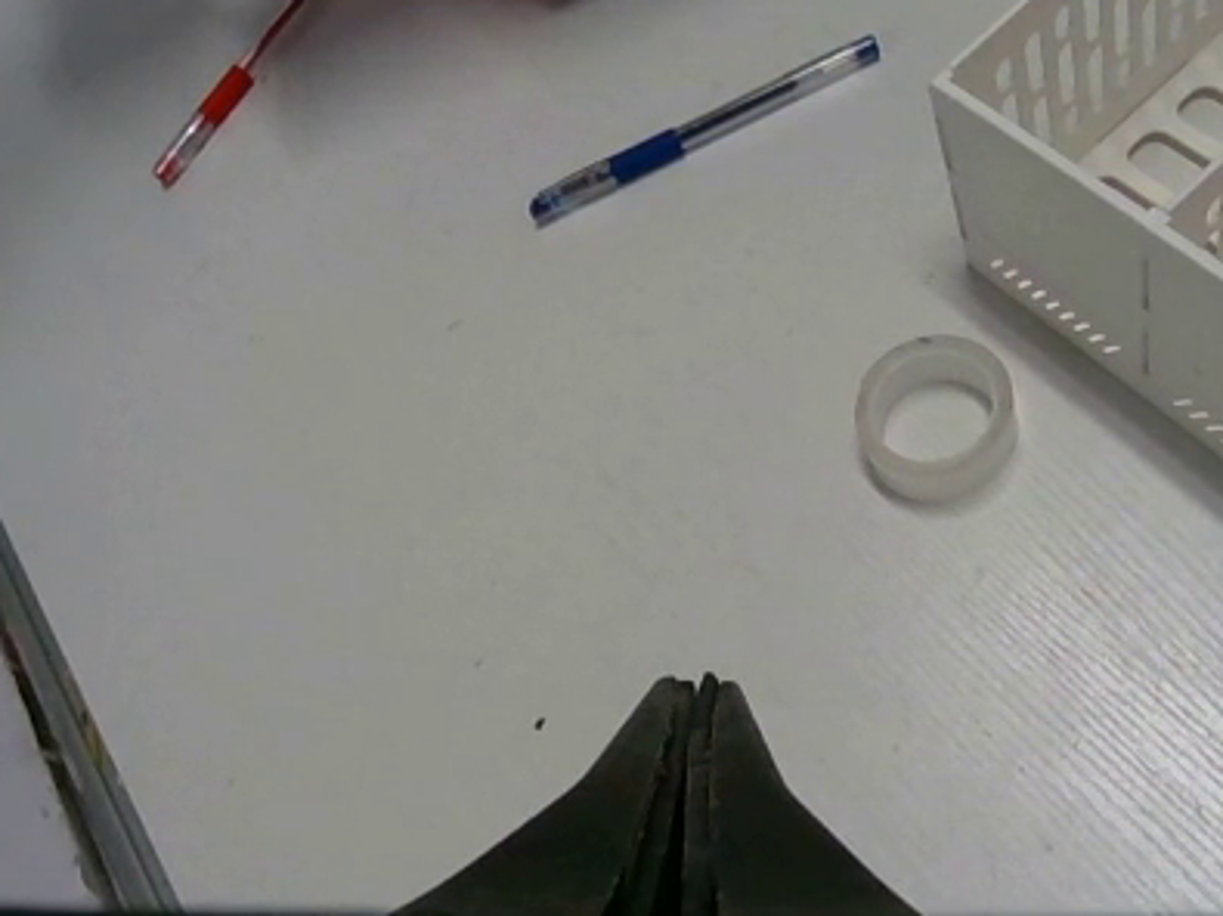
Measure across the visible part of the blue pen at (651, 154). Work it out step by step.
Actual size: about 15.1 cm
Opposite edges: (530, 212), (877, 49)
Size in the image = sqrt((877 - 530)^2 + (212 - 49)^2) = 383 px
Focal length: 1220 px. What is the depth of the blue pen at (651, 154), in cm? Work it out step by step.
Distance from the camera = focal length * actual size / size in the image = 1220 * 15.1 / 383 = 48.1 cm
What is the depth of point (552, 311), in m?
0.471
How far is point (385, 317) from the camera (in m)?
0.496
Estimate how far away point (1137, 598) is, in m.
0.365
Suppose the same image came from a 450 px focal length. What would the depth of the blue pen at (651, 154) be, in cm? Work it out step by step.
Distance from the camera = focal length * actual size / size in the image = 450 * 15.1 / 383 = 17.7 cm
